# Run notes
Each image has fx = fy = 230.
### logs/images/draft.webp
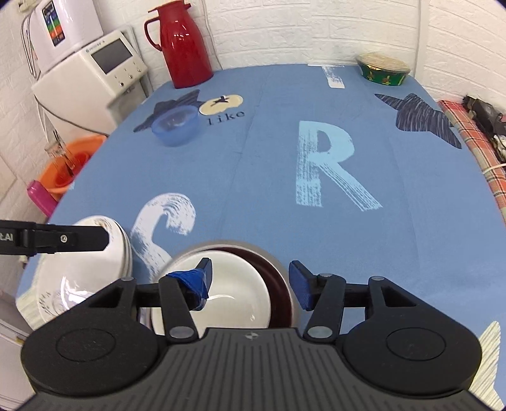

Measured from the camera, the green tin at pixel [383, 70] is 18.2 inches away.
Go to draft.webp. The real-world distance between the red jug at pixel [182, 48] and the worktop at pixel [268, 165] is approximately 20.5 inches.
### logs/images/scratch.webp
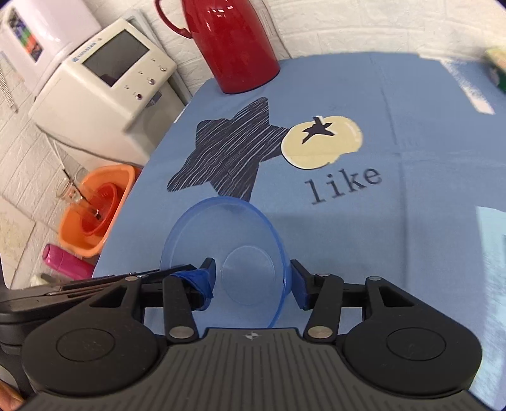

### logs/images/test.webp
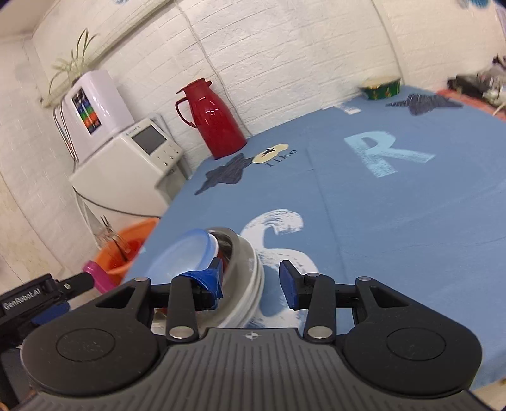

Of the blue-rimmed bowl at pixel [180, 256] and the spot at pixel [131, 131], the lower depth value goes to the blue-rimmed bowl at pixel [180, 256].
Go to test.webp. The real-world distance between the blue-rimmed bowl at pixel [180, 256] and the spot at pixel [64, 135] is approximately 35.8 inches.
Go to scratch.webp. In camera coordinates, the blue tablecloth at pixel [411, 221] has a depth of 7.5 inches.
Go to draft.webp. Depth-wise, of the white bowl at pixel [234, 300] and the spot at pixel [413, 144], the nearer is the white bowl at pixel [234, 300].
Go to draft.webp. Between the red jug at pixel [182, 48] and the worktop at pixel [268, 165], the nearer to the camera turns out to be the worktop.
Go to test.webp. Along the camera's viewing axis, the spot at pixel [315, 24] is 24.9 inches out.
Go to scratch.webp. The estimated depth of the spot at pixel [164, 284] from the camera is 3.4 inches.
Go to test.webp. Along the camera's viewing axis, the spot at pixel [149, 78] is 31.1 inches out.
